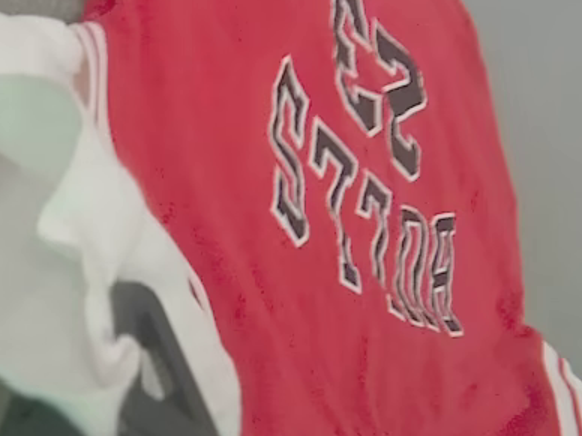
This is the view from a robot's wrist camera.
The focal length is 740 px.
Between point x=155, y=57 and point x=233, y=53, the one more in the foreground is point x=155, y=57.
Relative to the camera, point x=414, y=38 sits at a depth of 422 mm.
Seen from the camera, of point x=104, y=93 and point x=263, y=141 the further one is point x=263, y=141.
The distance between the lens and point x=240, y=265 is 240 mm.
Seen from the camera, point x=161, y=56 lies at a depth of 232 mm.
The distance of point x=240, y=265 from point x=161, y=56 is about 72 mm.
